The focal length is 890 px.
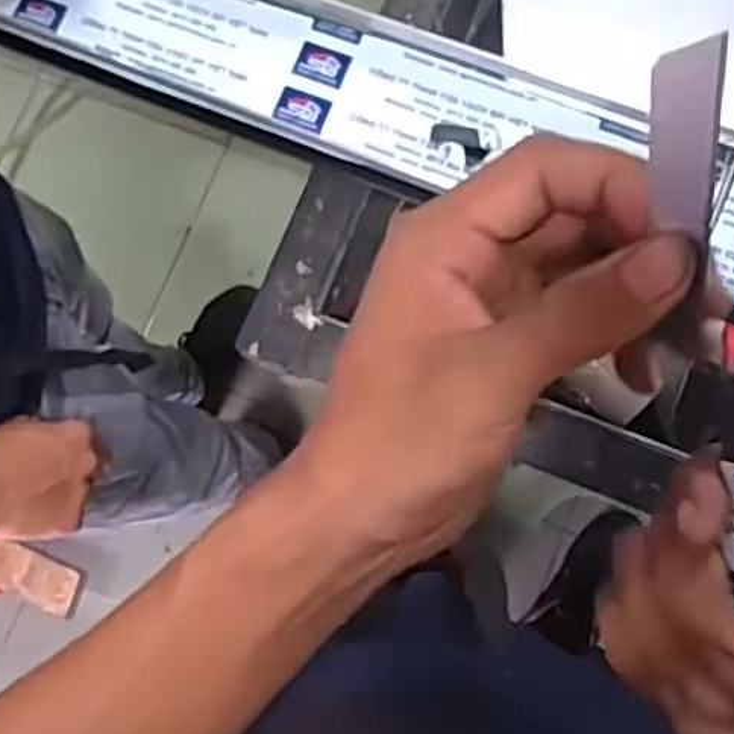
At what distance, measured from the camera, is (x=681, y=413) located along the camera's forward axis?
77.4cm

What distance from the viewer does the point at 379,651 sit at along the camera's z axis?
471 millimetres

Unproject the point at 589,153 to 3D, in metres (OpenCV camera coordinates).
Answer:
(0.064, -0.061, 0.242)

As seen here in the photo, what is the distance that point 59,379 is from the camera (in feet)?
2.609

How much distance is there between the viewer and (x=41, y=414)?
2.522ft

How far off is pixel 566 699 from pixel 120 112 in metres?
1.223

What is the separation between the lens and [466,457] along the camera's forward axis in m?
0.244

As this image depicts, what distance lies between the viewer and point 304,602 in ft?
0.969

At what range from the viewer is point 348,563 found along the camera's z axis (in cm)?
28.0

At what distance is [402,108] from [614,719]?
18.02 inches

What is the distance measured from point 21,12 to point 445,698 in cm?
63.3

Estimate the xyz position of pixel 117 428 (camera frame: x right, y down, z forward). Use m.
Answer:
(-0.216, 0.049, 0.829)

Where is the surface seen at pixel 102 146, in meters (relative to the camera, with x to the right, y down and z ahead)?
(-0.408, -0.353, 1.416)

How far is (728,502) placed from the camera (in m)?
0.257

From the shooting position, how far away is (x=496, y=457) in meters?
0.246
